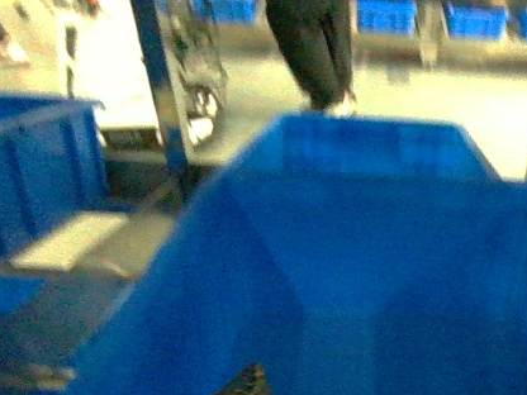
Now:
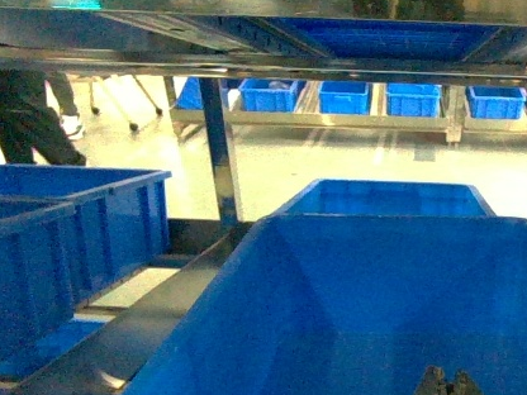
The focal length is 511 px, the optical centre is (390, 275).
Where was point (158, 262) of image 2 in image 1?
[96, 207]
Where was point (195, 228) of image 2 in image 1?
[137, 169]
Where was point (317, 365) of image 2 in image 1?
[283, 357]
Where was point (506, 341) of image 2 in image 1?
[504, 323]
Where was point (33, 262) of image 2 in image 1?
out of view
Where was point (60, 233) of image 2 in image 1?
out of view
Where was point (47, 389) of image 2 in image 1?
out of view
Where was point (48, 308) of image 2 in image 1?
out of view
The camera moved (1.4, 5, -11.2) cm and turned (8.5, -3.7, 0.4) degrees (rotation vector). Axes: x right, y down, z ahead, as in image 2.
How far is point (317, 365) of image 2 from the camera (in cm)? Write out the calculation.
In image 1: (283, 357)
Lens distortion: small
Corrected for the turn = (283, 357) rotated by (-8.5, 3.7, -0.4) degrees = (315, 437)
Disparity in y = 437 − 365 = 72 px
Pixels from centre = 437 − 275 = 162 px
Depth = (focal length × move down − pixels from centre × move ahead) / disparity = (511 × 5 − 162 × (-11.2)) / 72 = (2555 − (-1814.4)) / 72 = 4369.4 / 72 = 60.7 cm
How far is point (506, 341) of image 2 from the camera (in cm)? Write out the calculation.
In image 1: (504, 323)
Lens distortion: small
Corrected for the turn = (504, 323) rotated by (-8.5, 3.7, -0.4) degrees = (543, 402)
Disparity in y = 402 − 341 = 61 px
Pixels from centre = 402 − 275 = 127 px
Depth = (focal length × move down − pixels from centre × move ahead) / disparity = (511 × 5 − 127 × (-11.2)) / 61 = (2555 − (-1422.4)) / 61 = 3977.4 / 61 = 65.2 cm
